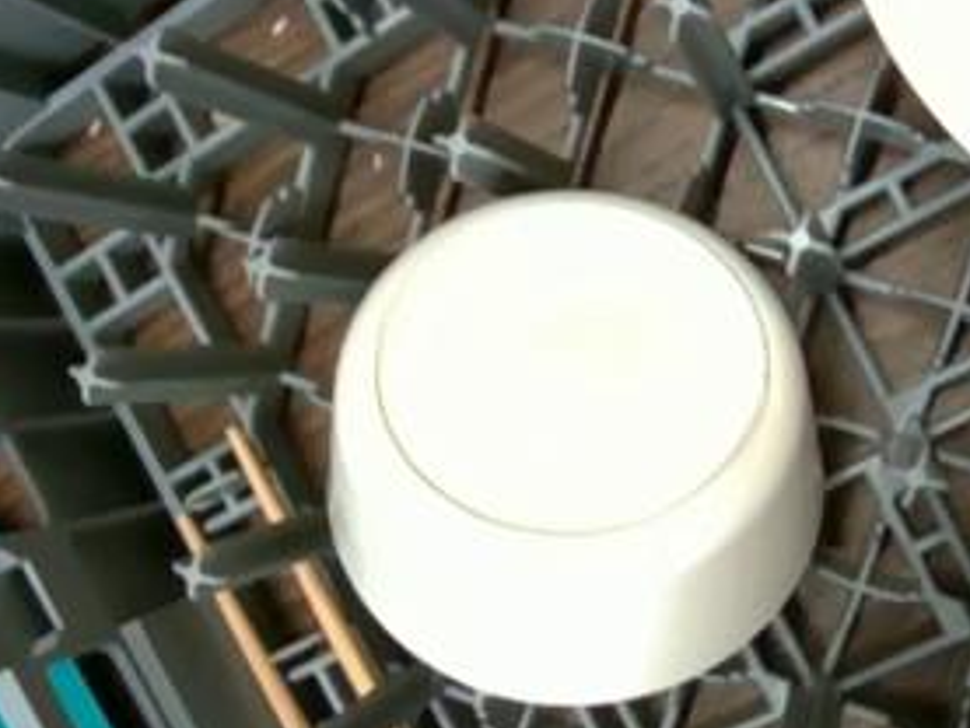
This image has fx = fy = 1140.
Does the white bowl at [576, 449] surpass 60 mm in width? yes
